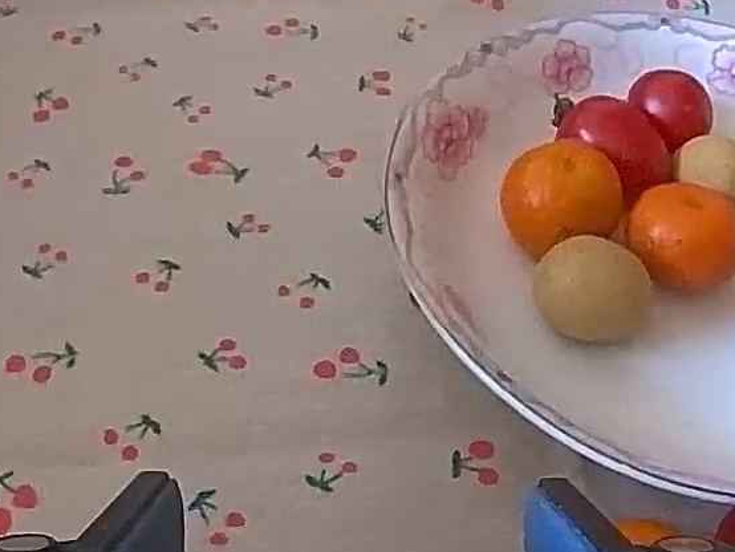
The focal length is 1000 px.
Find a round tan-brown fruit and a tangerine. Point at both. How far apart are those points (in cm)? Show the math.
Round tan-brown fruit: at (588, 285), depth ≈ 25.0 cm
Tangerine: at (683, 231), depth ≈ 25.9 cm
Gap across the image ≈ 3.3 cm
Depth gap = 25.9 - 25.0 = 0.9 cm
Distance = √(gap across the image² + depth gap²) = √(3.3² + 0.9²) = 3.4 cm
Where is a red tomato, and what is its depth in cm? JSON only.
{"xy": [669, 93], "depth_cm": 29.7}
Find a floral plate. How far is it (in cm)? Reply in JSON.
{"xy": [698, 412], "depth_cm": 24.7}
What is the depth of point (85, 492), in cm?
22.9
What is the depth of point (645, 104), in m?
0.299
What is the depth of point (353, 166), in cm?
31.5
